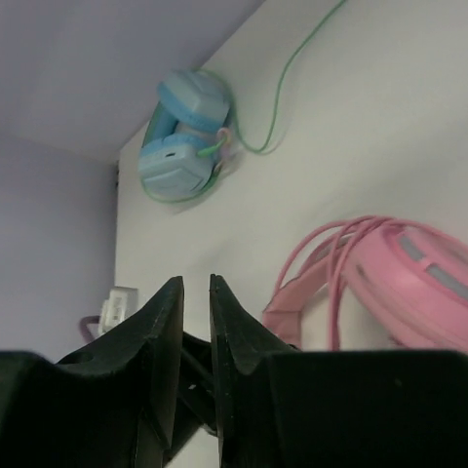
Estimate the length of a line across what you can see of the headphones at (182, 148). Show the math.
Physical size ≈ 17.7 cm
Edges: (168, 201), (202, 74)
Apparent size = √((202 - 168)² + (201 - 74)²) = 131 px
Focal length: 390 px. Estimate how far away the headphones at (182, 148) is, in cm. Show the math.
Depth = focal length × physical size / apparent size = 390 × 17.7 / 131 = 52.7 cm
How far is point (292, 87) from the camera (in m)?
0.452
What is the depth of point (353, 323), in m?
0.335
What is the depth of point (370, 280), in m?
0.222
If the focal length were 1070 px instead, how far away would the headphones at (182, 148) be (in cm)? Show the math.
Depth = focal length × physical size / apparent size = 1070 × 17.7 / 131 = 144.6 cm
